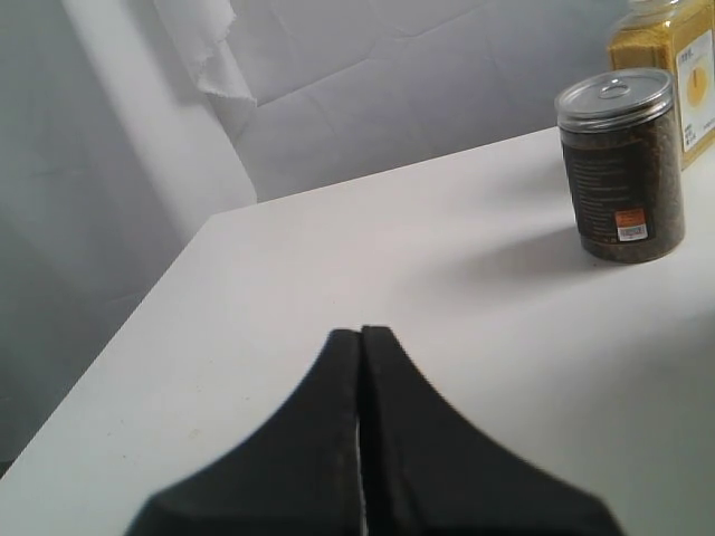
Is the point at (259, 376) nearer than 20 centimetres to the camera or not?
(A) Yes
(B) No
B
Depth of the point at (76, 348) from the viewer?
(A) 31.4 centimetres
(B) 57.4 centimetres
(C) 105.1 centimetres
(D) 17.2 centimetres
C
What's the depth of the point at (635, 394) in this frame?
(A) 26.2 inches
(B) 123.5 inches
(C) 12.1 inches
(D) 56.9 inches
C
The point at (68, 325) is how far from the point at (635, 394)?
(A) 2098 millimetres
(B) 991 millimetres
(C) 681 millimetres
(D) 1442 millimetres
B
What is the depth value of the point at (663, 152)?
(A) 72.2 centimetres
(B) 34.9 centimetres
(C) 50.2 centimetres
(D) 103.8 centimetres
B
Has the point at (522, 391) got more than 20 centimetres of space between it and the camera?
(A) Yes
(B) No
A
